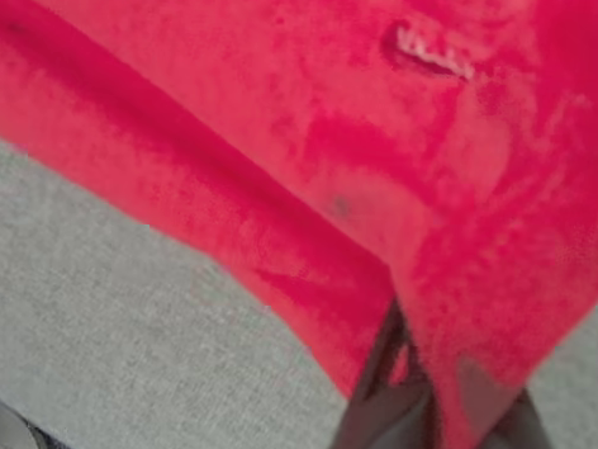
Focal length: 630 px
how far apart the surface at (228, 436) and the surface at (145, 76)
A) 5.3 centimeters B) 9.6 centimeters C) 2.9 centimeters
B) 9.6 centimeters
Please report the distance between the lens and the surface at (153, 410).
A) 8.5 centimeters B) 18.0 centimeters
B) 18.0 centimeters
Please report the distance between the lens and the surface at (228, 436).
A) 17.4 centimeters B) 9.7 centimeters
A) 17.4 centimeters
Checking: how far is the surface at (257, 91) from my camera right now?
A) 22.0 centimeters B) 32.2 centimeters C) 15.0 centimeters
C) 15.0 centimeters
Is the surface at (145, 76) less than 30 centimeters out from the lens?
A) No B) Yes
B) Yes
